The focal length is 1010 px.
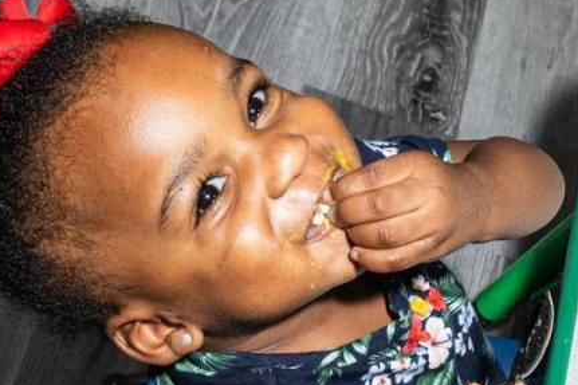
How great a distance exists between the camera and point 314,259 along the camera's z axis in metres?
0.80

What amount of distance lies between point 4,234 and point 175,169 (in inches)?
5.8

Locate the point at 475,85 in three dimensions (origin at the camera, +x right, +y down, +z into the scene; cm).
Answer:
(34, -19, 182)

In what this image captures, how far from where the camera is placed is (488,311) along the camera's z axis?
51.2 inches

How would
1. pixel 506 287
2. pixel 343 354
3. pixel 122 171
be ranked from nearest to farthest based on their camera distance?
pixel 122 171 < pixel 343 354 < pixel 506 287

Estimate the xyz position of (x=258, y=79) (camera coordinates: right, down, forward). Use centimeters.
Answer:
(-2, -9, 82)

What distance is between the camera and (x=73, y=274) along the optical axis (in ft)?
2.63

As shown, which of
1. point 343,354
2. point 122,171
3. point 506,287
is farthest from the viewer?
point 506,287

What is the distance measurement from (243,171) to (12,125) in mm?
172

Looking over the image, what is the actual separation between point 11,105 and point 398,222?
307 millimetres

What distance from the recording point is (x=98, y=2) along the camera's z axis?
1.84 metres

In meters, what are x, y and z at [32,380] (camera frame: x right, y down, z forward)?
(-0.39, 0.29, 1.57)

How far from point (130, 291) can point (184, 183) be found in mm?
109

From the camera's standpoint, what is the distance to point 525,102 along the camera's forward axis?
5.91 ft

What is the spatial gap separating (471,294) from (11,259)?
0.96 m

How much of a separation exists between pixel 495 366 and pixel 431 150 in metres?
0.24

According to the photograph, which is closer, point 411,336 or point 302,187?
point 302,187

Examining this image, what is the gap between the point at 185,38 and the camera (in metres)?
0.81

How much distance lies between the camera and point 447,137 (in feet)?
5.75

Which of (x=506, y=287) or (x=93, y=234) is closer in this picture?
(x=93, y=234)

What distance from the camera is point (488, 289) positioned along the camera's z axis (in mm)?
1268

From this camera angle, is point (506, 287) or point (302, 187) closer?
point (302, 187)

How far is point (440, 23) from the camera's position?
1.87 metres
